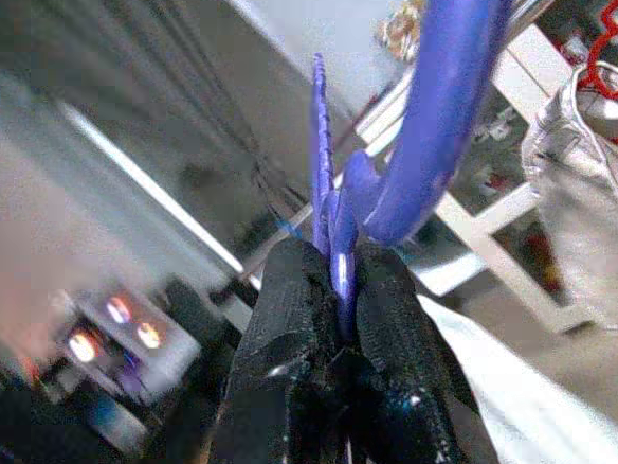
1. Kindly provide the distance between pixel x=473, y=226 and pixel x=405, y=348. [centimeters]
108.1 centimeters
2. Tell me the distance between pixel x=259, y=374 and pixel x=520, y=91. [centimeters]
98.7 centimeters
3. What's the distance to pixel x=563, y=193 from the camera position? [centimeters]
48.1 centimeters
